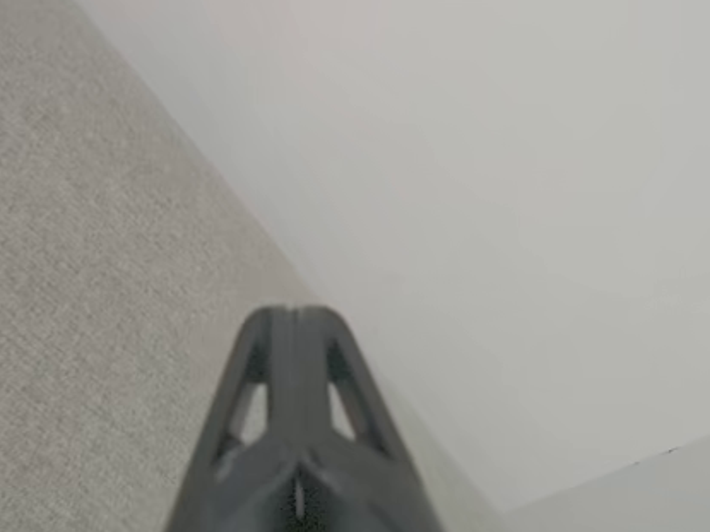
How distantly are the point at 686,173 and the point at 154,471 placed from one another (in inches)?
19.80

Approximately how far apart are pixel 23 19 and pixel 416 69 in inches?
12.07

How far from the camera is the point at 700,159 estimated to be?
0.63 metres

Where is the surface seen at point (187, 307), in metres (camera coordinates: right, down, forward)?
(-0.067, 0.016, 0.333)

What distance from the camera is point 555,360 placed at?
2.526 feet

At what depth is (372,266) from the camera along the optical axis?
2.289 feet

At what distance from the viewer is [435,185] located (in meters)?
0.65

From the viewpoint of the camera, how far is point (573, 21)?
558mm

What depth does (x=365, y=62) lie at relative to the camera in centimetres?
58.0

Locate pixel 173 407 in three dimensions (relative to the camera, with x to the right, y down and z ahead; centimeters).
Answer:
(-6.2, 4.9, 29.0)

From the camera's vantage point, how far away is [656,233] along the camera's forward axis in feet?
2.21

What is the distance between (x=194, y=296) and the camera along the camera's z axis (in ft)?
1.12

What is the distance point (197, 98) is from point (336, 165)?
0.12 metres

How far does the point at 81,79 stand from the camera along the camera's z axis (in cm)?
35.8

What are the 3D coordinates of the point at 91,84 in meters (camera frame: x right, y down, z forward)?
(-0.118, -0.082, 0.366)

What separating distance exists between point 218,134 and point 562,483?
0.52 metres
